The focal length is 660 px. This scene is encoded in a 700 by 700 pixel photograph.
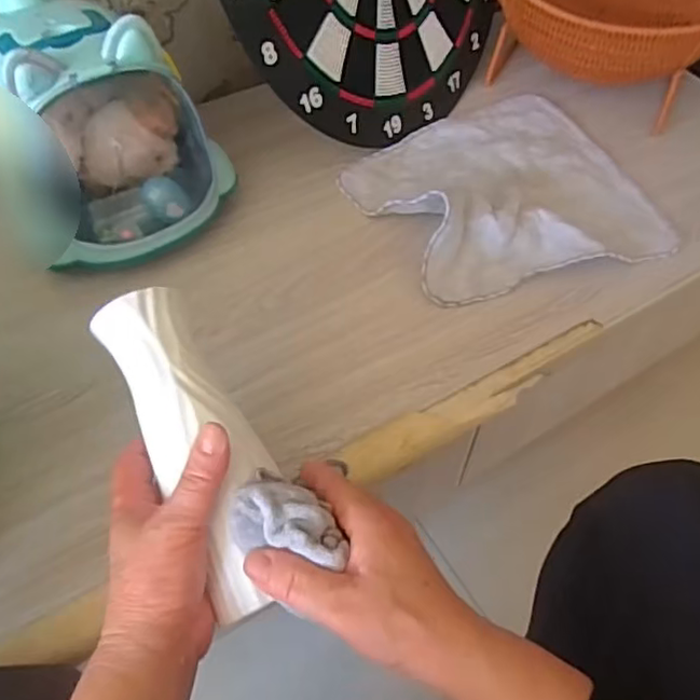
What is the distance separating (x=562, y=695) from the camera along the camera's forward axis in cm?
29.6

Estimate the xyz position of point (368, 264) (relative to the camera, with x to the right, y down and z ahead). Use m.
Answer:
(0.018, -0.079, 0.610)

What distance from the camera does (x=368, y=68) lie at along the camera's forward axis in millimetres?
654

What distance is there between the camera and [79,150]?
550 mm

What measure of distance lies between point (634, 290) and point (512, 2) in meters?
0.34

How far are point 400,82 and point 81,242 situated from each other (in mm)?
358

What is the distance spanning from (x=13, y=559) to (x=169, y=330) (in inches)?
7.67

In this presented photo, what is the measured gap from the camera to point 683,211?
65.5 centimetres

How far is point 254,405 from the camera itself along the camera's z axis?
0.52 meters

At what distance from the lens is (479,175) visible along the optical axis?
0.68m

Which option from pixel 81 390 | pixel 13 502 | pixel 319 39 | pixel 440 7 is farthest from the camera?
pixel 440 7

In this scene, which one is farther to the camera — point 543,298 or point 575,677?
point 543,298

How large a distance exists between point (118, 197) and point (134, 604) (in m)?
0.36

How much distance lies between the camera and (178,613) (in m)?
0.33

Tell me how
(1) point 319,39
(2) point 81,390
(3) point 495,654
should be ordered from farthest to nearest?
(1) point 319,39
(2) point 81,390
(3) point 495,654

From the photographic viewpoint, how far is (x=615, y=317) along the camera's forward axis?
0.58 m

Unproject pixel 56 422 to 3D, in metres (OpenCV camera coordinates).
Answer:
(-0.225, 0.056, 0.518)

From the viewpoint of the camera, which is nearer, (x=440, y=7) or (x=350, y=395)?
(x=350, y=395)

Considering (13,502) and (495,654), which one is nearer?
(495,654)

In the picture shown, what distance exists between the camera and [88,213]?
22.01 inches

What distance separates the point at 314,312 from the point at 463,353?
0.14m

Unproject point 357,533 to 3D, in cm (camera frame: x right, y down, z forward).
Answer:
(0.4, 9.6, 34.5)

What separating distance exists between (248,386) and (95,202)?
203 millimetres
